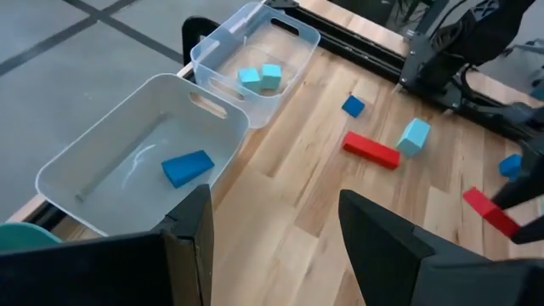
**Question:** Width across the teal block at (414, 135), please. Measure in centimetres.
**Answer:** 3.6 centimetres.

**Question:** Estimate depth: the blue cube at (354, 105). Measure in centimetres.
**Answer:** 48.1 centimetres.

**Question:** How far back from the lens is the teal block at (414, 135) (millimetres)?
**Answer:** 446 millimetres.

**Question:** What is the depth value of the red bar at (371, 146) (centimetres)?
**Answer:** 43.5 centimetres.

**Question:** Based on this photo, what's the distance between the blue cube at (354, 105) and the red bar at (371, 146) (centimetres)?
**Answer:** 8.7 centimetres.

